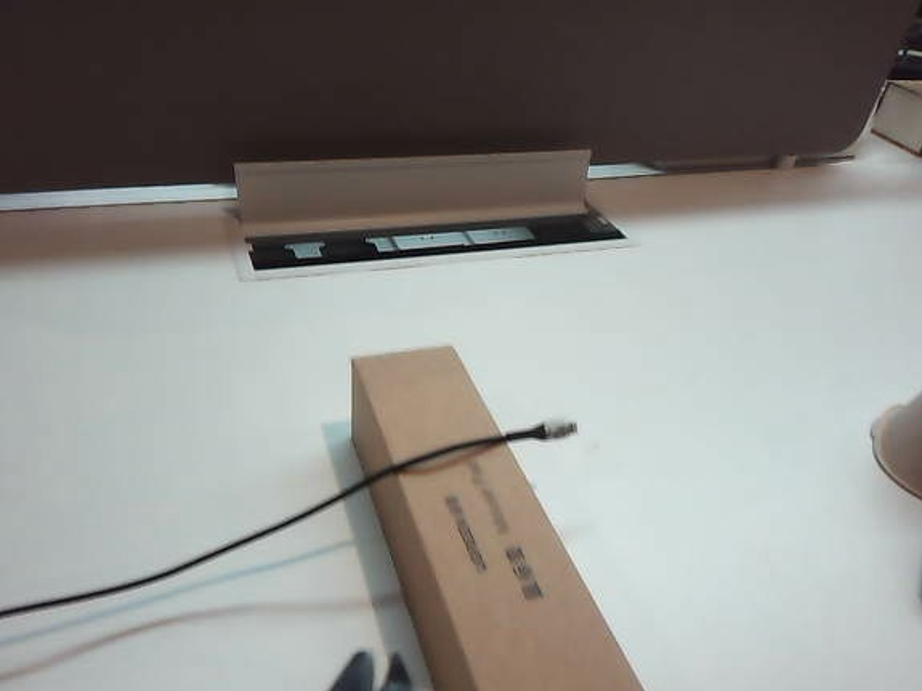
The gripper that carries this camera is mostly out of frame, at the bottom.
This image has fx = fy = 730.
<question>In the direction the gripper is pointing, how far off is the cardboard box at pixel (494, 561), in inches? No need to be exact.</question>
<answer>approximately 7 in</answer>
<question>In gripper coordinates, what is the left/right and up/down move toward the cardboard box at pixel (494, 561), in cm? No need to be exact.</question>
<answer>3 cm right / 15 cm down</answer>
